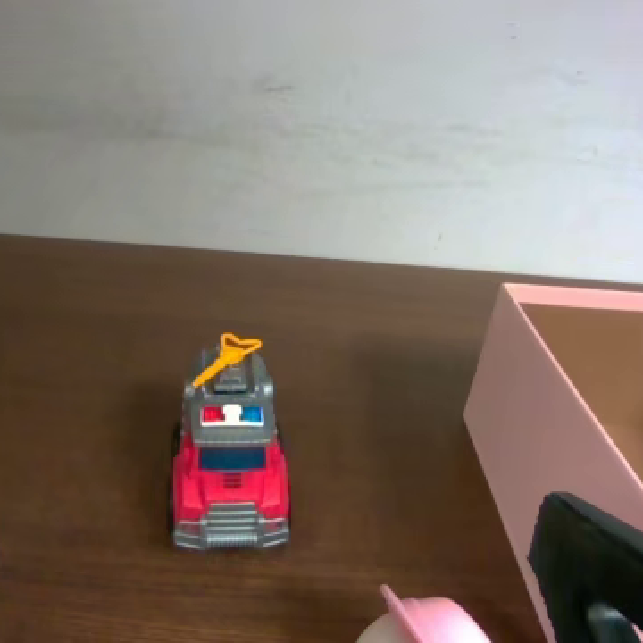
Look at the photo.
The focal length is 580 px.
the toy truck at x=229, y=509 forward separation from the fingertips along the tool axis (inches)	5
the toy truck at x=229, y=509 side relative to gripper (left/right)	left
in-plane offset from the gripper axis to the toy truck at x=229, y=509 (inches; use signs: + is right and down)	(-1, 5)
